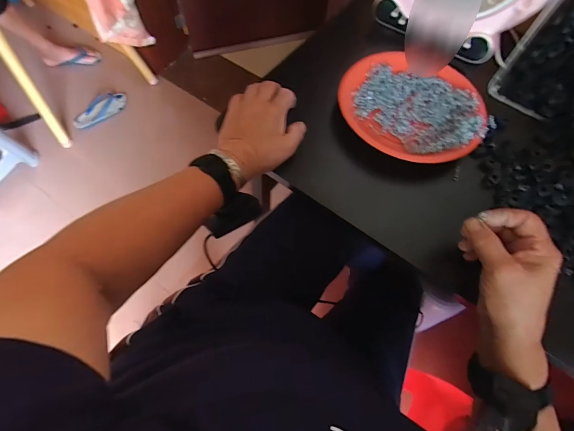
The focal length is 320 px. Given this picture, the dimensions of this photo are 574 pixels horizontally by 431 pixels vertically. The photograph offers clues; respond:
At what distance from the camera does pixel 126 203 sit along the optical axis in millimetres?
310

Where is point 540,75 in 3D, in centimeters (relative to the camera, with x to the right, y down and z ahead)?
(36.9, -20.4, 46.5)

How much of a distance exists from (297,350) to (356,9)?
1.816 feet

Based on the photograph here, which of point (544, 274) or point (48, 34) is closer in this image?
point (544, 274)

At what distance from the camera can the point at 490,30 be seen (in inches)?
18.29

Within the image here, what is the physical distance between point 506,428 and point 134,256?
1.146 feet

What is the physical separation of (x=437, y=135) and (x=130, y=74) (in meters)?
1.430

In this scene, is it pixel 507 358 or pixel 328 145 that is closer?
pixel 507 358

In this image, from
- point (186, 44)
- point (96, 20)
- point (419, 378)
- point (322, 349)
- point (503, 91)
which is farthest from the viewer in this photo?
point (186, 44)

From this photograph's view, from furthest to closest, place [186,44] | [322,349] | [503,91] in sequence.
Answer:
[186,44] → [503,91] → [322,349]

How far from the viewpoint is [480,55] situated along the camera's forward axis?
0.484 m

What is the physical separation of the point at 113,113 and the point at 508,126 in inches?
56.13

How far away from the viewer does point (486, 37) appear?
470 millimetres

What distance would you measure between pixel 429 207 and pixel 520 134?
6.91 inches

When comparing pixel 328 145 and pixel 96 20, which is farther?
pixel 96 20

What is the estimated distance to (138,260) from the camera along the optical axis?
0.294m

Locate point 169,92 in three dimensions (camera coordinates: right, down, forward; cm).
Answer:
(-54.3, -56.8, 148.1)

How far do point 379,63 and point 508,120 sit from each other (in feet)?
0.636

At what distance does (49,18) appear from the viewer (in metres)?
1.556

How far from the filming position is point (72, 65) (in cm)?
148.3

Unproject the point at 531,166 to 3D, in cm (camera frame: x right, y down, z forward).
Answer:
(30.7, -6.1, 40.1)

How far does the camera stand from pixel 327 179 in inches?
20.53

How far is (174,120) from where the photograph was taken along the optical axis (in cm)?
154.1
